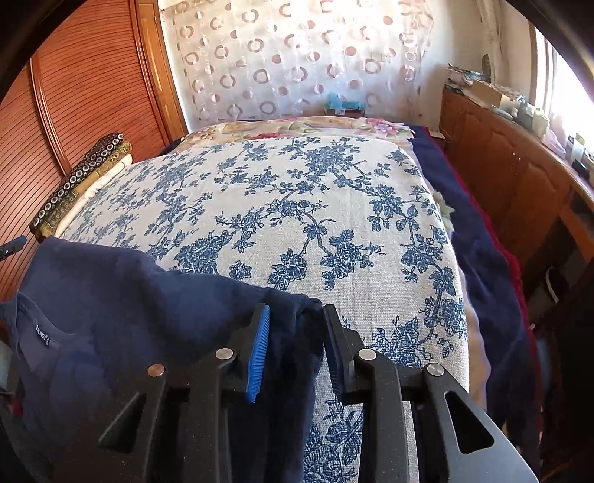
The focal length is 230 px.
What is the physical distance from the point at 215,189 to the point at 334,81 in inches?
72.80

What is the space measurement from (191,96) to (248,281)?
7.745 feet

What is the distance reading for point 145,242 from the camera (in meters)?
0.202

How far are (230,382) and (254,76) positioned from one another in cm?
214.0

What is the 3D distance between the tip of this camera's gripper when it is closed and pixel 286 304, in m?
0.017

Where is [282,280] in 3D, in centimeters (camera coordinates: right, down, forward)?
(-1.0, 1.8, 15.6)

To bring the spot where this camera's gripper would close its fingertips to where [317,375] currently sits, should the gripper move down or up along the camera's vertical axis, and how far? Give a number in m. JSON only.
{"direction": "down", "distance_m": 0.026}

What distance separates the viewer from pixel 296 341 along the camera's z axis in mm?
108

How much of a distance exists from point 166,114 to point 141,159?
0.378 m

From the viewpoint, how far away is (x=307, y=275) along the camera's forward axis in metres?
0.157

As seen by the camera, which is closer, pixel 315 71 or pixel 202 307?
pixel 202 307

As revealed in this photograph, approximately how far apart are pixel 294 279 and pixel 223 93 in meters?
2.193

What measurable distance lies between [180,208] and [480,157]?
1.599m

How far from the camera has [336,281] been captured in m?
0.150

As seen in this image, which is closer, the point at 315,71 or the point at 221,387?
the point at 221,387

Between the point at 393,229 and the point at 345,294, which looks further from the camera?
the point at 393,229

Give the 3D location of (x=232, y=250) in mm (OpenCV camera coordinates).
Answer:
(-52, -3, 181)

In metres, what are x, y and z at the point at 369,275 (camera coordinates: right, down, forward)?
(0.049, 0.014, 0.150)

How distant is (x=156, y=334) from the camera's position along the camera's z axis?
0.365 ft

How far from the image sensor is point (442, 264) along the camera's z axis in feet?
0.473

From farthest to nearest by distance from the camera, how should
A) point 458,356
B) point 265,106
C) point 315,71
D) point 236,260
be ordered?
point 265,106, point 315,71, point 236,260, point 458,356

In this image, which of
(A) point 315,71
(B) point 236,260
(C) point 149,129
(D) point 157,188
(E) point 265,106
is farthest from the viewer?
(E) point 265,106

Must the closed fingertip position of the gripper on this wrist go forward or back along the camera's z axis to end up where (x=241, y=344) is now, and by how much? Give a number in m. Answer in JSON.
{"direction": "back", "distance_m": 0.049}

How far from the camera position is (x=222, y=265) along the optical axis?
0.563 feet

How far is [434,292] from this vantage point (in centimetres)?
13.1

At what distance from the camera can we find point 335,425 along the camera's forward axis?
3.53 inches

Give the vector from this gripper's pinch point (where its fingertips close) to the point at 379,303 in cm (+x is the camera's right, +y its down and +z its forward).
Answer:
(4.9, -0.6, 0.5)
